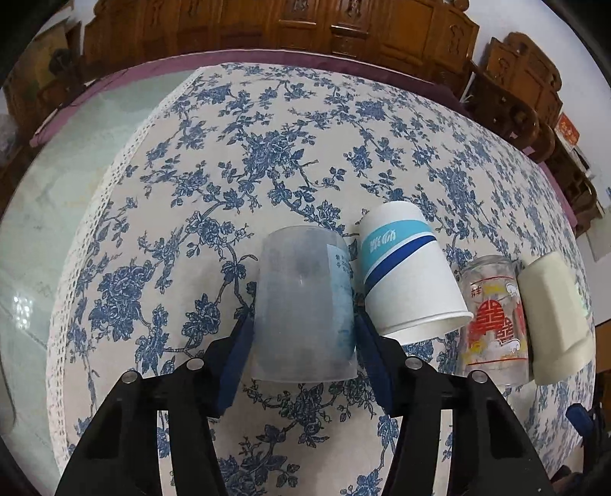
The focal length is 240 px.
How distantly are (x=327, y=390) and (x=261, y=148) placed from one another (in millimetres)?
228

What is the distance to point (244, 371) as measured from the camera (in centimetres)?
13.8

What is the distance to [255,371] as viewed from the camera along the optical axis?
104 mm

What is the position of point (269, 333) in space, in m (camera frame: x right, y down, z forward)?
(-0.017, 0.035, 0.107)

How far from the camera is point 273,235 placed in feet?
0.455

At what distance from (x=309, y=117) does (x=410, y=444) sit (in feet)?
1.035

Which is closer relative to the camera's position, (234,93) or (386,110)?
(234,93)

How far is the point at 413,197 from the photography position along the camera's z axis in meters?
0.221

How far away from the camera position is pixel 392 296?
4.68 inches

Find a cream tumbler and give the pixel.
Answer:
[553,320]

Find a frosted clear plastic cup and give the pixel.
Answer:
(303, 305)

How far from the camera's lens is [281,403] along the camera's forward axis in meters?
0.132

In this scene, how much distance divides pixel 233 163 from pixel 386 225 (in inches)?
6.17

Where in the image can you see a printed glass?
[492,320]

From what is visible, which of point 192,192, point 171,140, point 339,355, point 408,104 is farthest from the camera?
point 408,104

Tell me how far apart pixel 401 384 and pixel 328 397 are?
8.7 centimetres

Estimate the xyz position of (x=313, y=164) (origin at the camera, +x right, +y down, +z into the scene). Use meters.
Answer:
(0.008, -0.095, 0.221)

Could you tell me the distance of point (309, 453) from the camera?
118 millimetres

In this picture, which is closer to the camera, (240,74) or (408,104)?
(240,74)

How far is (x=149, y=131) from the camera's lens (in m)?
0.223

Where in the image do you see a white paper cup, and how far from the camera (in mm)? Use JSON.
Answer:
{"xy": [408, 274], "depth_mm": 120}
